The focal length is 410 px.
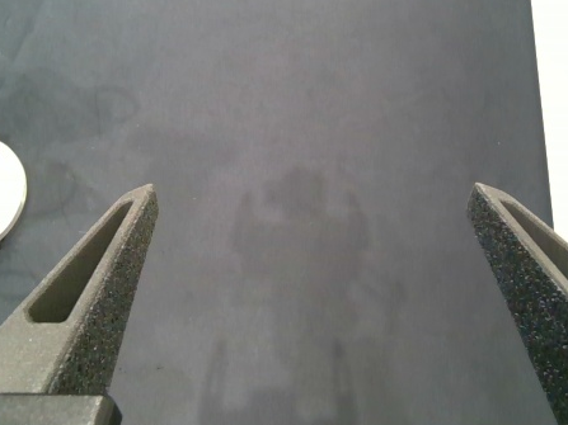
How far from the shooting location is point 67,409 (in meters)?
0.062

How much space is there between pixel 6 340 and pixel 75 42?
19.06 inches

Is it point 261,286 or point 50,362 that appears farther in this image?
point 261,286

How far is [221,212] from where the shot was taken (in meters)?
0.404

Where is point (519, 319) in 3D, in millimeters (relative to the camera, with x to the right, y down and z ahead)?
(56, 26, 99)

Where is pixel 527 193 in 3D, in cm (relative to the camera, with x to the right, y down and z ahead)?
(25.3, -2.0, 43.2)

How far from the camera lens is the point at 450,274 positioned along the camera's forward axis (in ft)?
1.304

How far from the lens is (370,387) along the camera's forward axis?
35.8cm

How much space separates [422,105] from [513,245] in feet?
1.287

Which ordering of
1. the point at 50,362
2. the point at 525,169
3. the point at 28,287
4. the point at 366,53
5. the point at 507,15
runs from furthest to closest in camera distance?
the point at 507,15 → the point at 366,53 → the point at 525,169 → the point at 28,287 → the point at 50,362

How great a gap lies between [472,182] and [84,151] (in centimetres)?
40.1

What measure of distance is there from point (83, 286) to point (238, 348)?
0.954ft

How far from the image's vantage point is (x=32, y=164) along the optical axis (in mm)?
409

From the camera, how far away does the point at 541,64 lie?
492 mm

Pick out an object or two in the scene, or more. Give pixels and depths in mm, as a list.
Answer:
- plain white disc (4, 189): 392 mm

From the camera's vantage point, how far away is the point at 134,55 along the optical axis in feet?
1.512

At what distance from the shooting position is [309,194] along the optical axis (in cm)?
41.6

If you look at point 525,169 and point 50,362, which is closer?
point 50,362
